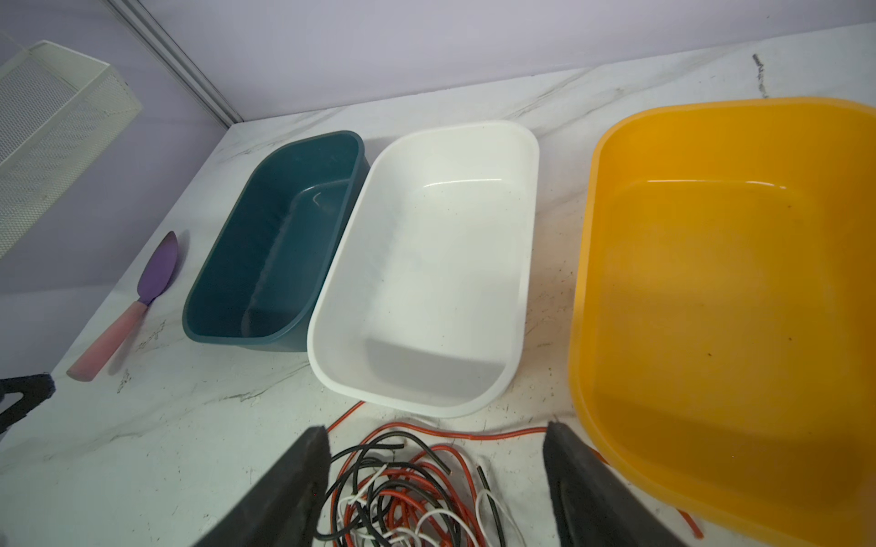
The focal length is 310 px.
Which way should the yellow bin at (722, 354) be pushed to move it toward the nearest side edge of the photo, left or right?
right
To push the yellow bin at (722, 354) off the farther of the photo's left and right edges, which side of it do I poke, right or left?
right
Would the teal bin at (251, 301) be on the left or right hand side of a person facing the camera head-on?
right
